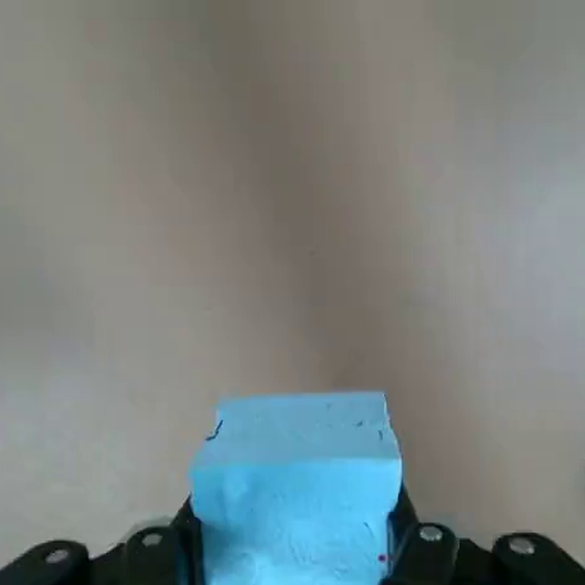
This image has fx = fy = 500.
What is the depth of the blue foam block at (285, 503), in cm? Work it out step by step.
Real size ~ 5.1 cm
Endpoints: (192, 503), (394, 503)
Size in pixels = 394 - 192 = 202 px
Distance = focal length * real size / size in pixels = 500 * 5.1 / 202 = 12.6 cm
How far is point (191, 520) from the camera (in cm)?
12.1
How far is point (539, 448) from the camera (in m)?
0.499
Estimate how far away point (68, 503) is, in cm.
46.7
